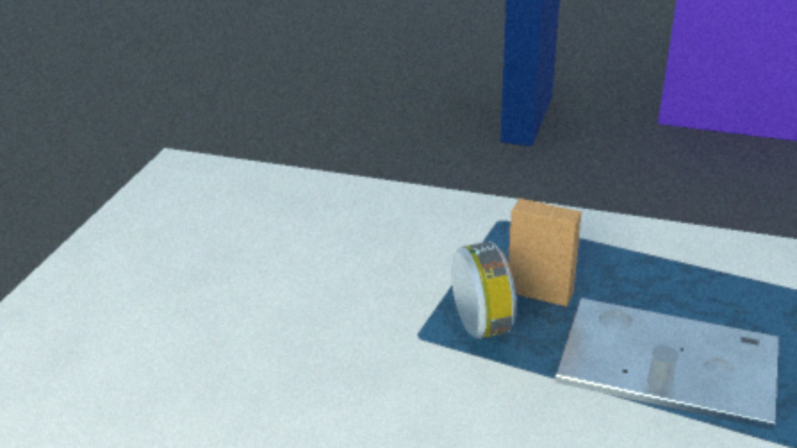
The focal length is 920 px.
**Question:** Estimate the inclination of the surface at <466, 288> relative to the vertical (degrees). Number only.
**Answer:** 1

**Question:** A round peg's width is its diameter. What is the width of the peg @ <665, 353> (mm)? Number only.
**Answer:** 22

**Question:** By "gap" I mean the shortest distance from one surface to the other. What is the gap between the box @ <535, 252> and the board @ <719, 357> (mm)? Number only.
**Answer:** 11

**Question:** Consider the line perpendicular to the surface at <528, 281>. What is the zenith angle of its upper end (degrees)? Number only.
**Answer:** 90

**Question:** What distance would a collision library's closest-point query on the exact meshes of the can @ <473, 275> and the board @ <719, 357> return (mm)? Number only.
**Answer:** 51

